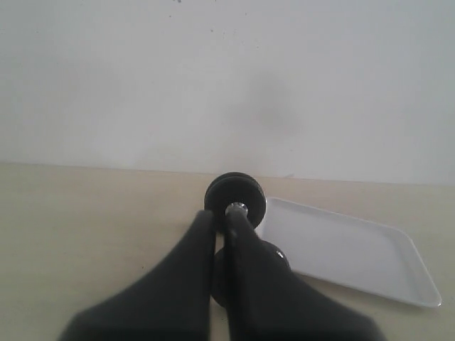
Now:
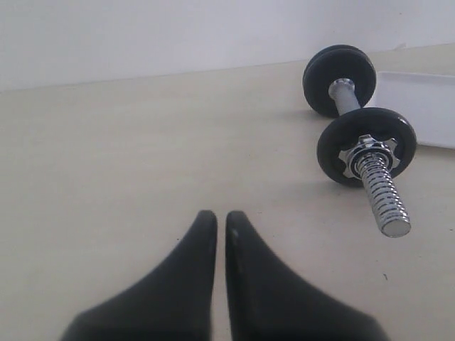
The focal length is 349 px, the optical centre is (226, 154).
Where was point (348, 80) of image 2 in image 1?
[242, 205]
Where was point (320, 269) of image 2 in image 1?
out of view
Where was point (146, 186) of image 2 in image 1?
[19, 294]
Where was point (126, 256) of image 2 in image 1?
out of view
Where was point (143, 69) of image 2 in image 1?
[47, 158]
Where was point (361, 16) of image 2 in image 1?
[260, 146]
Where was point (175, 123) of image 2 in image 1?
[70, 221]
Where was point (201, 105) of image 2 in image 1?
[103, 205]
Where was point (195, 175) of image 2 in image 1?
[79, 286]
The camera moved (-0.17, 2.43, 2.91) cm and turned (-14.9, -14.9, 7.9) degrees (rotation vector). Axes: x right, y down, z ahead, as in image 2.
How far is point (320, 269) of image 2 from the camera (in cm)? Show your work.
In image 1: out of view, so can't triangulate
Depth by eye ~ 29.5 cm
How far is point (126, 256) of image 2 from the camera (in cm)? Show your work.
In image 1: out of view, so can't triangulate
Depth by eye ~ 32.8 cm
